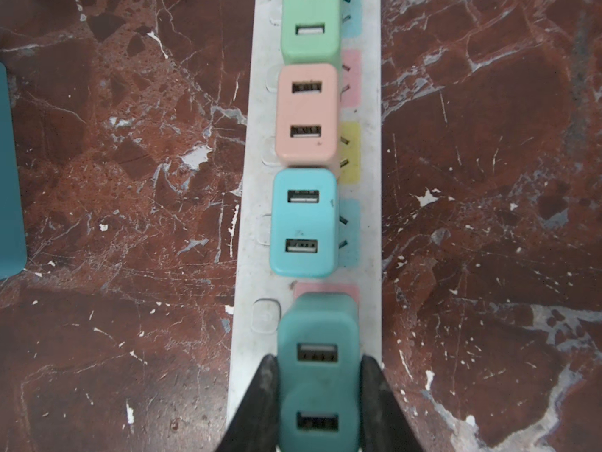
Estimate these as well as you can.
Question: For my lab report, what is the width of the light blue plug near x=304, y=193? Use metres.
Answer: 0.026 metres.

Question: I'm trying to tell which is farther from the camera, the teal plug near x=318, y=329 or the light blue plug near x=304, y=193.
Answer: The light blue plug.

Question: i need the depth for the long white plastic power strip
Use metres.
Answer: 0.154 metres.

